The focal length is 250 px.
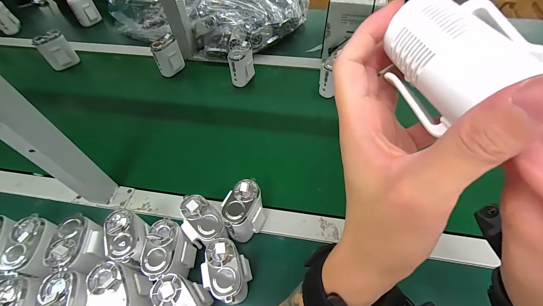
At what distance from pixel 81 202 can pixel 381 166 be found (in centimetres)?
51.0

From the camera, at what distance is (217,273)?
28.6cm

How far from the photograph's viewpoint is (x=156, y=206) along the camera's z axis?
435 mm

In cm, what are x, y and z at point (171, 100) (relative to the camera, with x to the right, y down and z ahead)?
(-27.7, -14.6, 69.3)

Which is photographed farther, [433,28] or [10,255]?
[10,255]

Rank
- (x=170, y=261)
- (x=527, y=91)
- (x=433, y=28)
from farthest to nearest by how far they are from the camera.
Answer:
(x=170, y=261)
(x=433, y=28)
(x=527, y=91)

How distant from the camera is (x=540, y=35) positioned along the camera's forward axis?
0.805m

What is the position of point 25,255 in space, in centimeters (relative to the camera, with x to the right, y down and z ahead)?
(-30.8, 12.7, 31.1)

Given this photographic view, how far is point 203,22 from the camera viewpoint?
2.073 feet

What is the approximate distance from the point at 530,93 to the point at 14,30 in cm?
118.8

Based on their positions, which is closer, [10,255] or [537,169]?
[537,169]

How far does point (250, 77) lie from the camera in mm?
613

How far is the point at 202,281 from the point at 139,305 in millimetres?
83

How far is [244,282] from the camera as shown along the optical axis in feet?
1.124

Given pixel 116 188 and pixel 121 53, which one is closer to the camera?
pixel 116 188

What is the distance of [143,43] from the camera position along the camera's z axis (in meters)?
0.792

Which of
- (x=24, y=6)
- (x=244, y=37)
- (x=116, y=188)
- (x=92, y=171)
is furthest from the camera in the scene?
(x=24, y=6)

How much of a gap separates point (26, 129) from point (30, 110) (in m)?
0.023

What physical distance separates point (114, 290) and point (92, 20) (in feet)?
2.896

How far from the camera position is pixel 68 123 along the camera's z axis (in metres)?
0.349

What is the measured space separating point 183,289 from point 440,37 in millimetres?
319

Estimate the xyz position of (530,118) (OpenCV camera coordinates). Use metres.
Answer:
(0.086, -0.012, 0.083)

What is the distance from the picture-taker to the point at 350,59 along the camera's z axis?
143 millimetres
